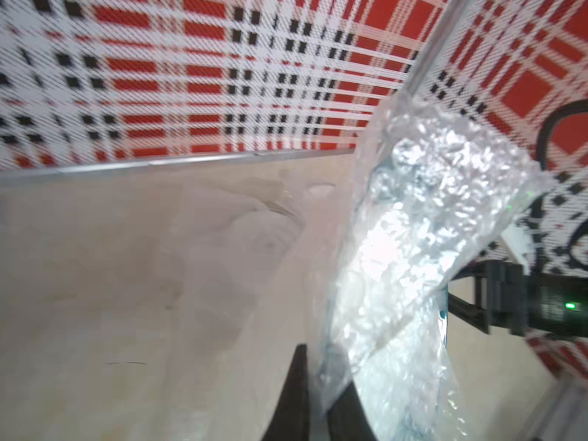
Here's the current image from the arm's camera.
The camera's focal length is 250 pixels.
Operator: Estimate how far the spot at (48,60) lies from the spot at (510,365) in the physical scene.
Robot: Approx. 38in
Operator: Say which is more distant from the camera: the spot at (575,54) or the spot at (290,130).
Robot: The spot at (290,130)
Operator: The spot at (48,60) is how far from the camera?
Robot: Approx. 16in
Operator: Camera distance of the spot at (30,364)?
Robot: Approx. 13in
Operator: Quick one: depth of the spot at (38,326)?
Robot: Approx. 14in
